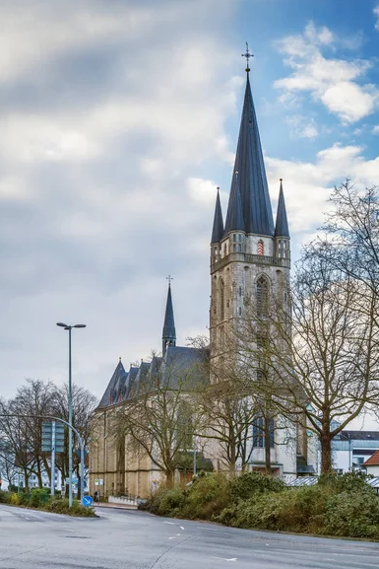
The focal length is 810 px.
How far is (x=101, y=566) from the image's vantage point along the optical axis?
13.4m

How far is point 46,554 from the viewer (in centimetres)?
1561

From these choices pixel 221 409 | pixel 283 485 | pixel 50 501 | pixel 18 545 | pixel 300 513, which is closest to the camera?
pixel 18 545

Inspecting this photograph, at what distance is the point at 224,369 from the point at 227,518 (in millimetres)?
11493

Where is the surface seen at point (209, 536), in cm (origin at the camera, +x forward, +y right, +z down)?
(2370, 57, 734)

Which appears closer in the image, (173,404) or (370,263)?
(370,263)

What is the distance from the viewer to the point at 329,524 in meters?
25.0

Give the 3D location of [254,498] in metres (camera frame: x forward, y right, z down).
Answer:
(31.51, 2.52, 8.27)

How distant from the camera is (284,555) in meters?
16.6

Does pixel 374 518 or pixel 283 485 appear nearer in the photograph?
pixel 374 518

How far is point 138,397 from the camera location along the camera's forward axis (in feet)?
217

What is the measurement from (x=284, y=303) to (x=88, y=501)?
44.5ft

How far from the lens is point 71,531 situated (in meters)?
25.4

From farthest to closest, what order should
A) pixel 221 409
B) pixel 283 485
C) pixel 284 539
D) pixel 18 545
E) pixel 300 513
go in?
pixel 221 409
pixel 283 485
pixel 300 513
pixel 284 539
pixel 18 545

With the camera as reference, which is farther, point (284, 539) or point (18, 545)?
point (284, 539)

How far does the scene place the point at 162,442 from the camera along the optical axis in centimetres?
5846

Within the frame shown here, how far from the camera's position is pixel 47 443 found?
39.2 metres

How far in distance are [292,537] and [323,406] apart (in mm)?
9884

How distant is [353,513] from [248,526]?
694cm

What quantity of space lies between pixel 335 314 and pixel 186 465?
142 feet

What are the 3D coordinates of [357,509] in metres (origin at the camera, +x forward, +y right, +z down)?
(24.35, 5.04, 6.71)

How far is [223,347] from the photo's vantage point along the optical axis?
155 feet

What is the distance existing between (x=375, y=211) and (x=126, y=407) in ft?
158
